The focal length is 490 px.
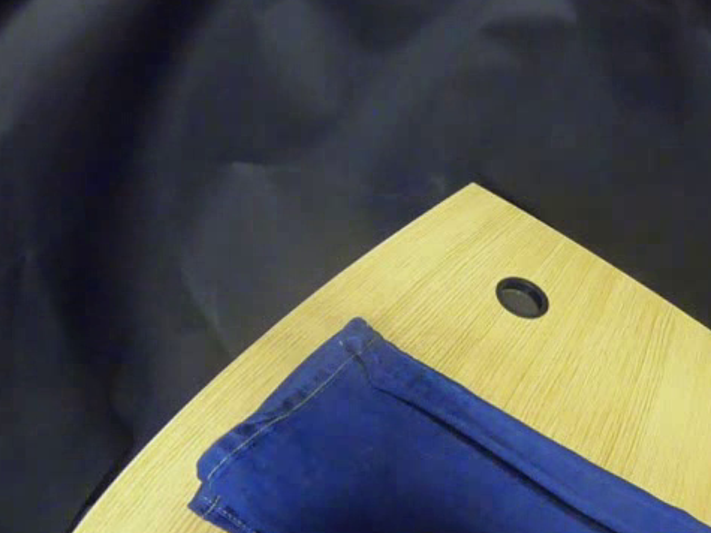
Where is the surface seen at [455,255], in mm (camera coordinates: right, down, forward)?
(105, -13, 503)

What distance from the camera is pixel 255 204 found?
0.69m

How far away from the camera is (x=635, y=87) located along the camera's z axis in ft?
1.28

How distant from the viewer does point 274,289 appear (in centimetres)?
77.4

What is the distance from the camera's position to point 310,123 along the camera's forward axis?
2.042ft

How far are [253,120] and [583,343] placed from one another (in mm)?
522

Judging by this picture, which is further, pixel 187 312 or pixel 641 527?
pixel 187 312

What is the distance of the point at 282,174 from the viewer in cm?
66.7

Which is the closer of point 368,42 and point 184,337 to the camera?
point 368,42

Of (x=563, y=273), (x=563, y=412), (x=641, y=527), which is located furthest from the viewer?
(x=563, y=273)

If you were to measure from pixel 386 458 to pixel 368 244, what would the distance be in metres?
0.45

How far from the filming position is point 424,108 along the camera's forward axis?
1.877 feet

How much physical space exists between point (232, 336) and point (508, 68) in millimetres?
628

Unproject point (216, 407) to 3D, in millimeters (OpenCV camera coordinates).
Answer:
(-105, 102, 319)

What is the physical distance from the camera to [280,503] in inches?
10.50

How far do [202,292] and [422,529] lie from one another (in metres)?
0.60

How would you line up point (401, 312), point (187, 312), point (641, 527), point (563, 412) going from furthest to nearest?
point (187, 312) → point (401, 312) → point (563, 412) → point (641, 527)

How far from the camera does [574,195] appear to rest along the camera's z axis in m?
0.52

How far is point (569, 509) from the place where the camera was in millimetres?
276

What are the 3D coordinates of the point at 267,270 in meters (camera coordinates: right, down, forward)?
(-0.140, 0.002, 0.753)

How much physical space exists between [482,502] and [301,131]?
544 mm

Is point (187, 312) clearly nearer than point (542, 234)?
No

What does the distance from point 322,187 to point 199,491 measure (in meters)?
0.49
